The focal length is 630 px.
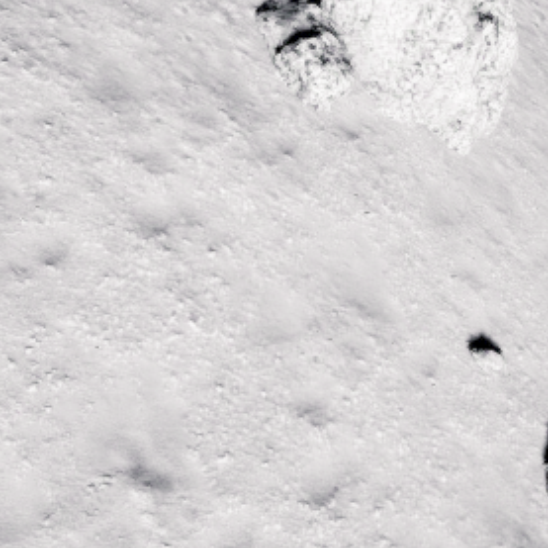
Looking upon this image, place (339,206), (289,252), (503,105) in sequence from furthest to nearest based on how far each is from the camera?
(503,105) → (339,206) → (289,252)

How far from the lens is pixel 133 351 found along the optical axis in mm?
7762

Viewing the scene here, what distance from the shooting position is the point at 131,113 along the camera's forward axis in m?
9.25

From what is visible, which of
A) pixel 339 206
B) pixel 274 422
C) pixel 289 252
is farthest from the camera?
pixel 339 206

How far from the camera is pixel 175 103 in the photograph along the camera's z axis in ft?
31.8

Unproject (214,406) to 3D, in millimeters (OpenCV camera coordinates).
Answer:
(-740, 1683, 7952)

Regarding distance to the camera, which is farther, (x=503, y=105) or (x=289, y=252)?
(x=503, y=105)

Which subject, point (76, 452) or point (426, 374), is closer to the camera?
point (76, 452)

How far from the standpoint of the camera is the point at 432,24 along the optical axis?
10.5 metres

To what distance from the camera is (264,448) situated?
803 cm

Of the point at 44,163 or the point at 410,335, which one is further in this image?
the point at 410,335

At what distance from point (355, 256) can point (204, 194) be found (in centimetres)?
258

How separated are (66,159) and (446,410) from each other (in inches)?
261

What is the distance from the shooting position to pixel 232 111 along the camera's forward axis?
33.2 ft

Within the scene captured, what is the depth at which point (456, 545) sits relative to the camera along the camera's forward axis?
345 inches

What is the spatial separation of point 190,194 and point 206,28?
10.8 feet

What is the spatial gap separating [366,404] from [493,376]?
2.73m

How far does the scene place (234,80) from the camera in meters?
10.4

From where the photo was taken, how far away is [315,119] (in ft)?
35.5

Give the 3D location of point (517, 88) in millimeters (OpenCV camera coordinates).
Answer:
(5382, -4080, 13981)

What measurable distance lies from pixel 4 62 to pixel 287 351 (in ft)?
18.0

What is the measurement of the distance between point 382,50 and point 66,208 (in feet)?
20.4

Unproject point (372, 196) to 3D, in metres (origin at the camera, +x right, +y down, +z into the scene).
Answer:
(1.68, -1.29, 10.72)
